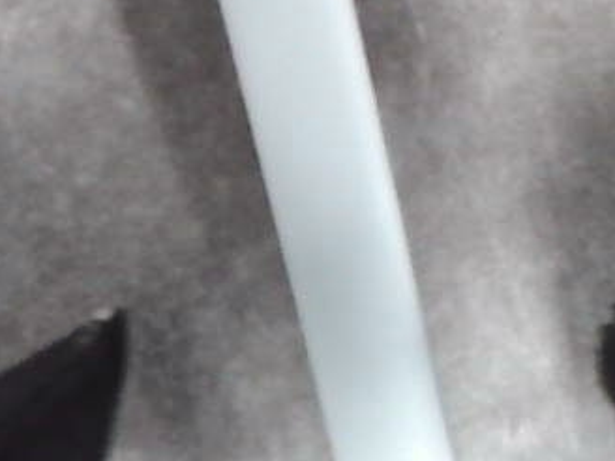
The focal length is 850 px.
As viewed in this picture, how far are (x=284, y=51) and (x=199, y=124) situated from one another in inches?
1.38

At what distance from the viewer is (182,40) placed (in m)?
0.140

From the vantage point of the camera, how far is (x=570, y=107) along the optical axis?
14.4 centimetres

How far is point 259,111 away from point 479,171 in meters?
0.048

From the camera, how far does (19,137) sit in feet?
0.460

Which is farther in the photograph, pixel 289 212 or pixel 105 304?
pixel 105 304

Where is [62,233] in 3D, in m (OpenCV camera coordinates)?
(-0.039, 0.000, 0.141)

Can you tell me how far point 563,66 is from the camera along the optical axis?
0.143m

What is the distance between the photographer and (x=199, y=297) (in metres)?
0.143

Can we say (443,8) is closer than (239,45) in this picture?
No

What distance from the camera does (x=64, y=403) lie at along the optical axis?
113mm

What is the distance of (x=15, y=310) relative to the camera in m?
0.142

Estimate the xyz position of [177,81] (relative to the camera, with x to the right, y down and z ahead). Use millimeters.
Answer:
(-21, -25, 141)

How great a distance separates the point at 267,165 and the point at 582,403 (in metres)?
0.073

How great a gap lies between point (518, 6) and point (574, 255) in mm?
44

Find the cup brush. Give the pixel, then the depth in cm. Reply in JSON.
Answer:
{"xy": [314, 163], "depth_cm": 11.3}

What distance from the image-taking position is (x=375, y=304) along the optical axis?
117 mm

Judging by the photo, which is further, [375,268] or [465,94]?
[465,94]
